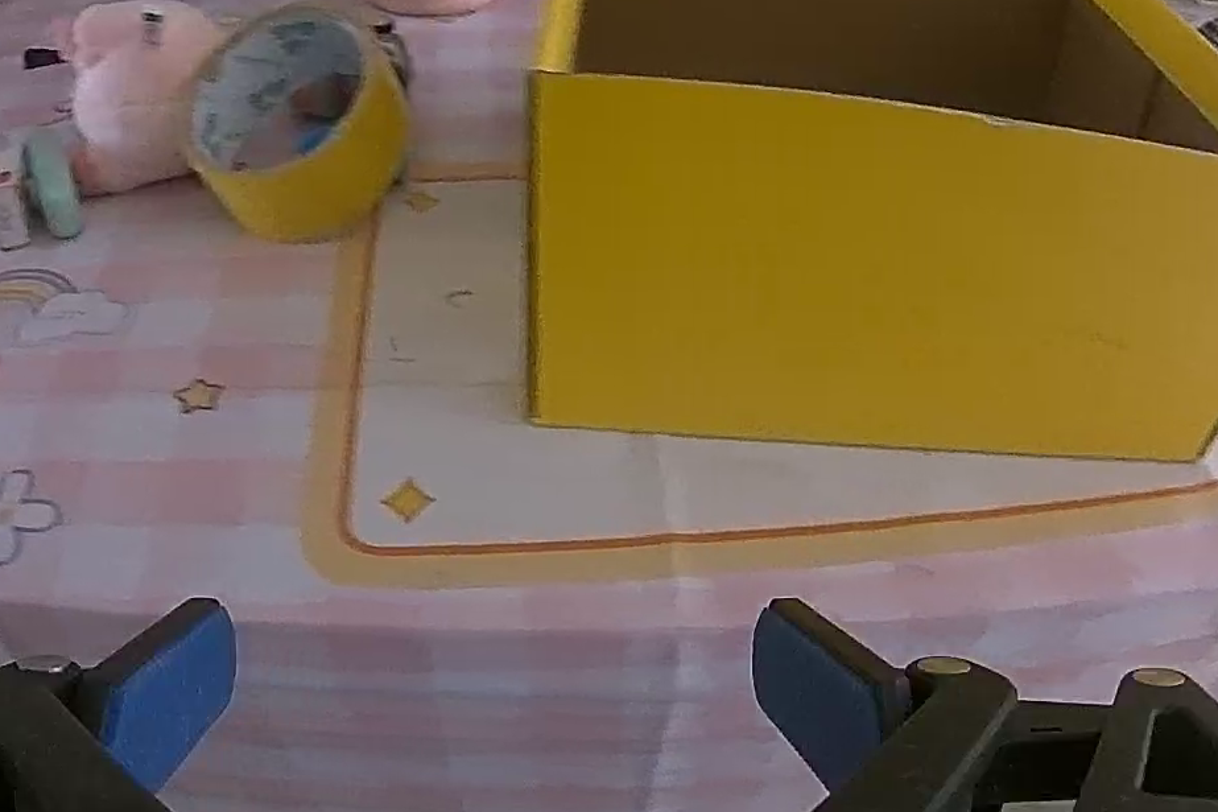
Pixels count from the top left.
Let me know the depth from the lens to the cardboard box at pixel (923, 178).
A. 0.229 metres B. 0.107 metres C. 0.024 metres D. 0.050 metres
A. 0.229 metres
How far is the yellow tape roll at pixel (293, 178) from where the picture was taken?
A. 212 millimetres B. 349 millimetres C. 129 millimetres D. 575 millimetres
B. 349 millimetres
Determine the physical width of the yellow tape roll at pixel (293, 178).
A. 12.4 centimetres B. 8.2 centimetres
B. 8.2 centimetres
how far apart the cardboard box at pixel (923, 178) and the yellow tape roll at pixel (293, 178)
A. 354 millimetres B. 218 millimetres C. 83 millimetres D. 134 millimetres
B. 218 millimetres
